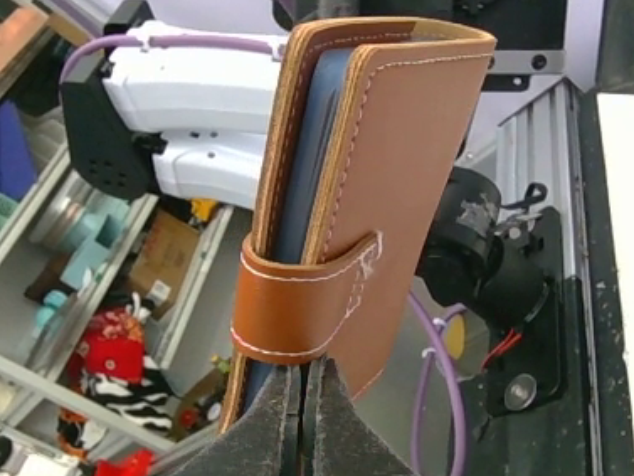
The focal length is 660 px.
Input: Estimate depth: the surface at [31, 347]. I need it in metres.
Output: It's 2.201 metres away.
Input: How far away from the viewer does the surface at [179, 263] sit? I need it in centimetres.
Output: 257.5 centimetres or so.
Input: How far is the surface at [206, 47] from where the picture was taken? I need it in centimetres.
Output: 43.8 centimetres, roughly.
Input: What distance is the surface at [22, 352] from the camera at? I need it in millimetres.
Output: Somewhere near 2237 millimetres.
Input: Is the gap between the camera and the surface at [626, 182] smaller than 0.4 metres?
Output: No
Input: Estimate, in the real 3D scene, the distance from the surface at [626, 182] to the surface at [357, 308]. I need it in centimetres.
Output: Best guess: 46.4 centimetres.
